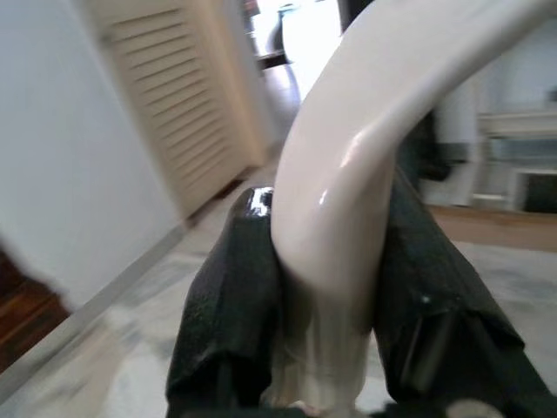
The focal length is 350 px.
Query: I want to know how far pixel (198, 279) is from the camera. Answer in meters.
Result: 0.060
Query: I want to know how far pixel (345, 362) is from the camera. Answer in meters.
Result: 0.076
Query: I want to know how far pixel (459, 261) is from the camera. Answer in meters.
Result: 0.061
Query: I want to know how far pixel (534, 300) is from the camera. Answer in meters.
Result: 0.877
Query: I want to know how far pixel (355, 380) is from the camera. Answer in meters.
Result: 0.081
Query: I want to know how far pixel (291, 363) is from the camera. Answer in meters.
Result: 0.077
